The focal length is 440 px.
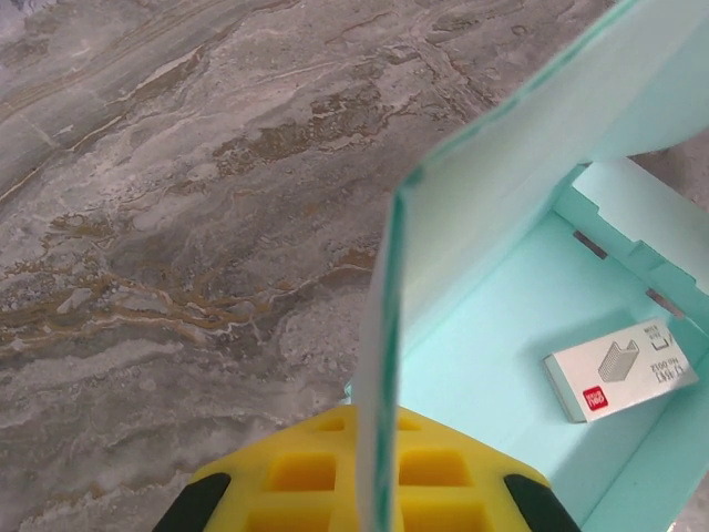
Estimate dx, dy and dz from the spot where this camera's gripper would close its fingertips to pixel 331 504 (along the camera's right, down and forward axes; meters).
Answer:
(-0.005, -0.004, -0.037)

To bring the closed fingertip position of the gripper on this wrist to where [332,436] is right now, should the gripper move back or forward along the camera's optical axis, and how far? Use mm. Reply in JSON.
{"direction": "back", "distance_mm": 18}

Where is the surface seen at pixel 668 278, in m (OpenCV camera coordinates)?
(0.136, 0.005, 0.189)

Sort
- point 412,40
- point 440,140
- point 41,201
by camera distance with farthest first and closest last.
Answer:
point 412,40 → point 440,140 → point 41,201

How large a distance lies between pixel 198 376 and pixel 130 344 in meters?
0.036

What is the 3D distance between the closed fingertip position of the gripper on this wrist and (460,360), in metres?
0.114

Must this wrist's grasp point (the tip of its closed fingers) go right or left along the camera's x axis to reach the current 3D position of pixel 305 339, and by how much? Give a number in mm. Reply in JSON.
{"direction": "left", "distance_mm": 27}

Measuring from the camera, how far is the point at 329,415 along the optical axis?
0.274ft

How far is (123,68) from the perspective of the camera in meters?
0.284

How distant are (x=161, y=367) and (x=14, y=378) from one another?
0.201 ft

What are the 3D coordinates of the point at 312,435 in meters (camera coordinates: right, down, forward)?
(-0.008, 0.029, 0.075)

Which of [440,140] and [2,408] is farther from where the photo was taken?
[440,140]

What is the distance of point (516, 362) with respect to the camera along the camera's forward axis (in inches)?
7.78

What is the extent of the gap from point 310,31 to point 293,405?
26.5 centimetres

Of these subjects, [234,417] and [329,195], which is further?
[329,195]

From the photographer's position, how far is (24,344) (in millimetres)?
194

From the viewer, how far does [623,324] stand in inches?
8.02

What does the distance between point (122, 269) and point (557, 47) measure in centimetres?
34.2

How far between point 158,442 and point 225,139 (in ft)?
0.561

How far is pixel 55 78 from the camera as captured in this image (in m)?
0.274

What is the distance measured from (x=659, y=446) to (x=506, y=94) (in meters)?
0.232

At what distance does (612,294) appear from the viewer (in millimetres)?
209

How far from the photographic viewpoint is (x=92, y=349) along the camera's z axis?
196mm

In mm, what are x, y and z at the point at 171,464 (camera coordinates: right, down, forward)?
(-77, 81, 177)

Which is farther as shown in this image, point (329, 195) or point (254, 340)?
point (329, 195)

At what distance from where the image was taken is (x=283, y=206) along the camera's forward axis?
0.793 ft

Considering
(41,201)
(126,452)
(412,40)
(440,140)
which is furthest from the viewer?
(412,40)
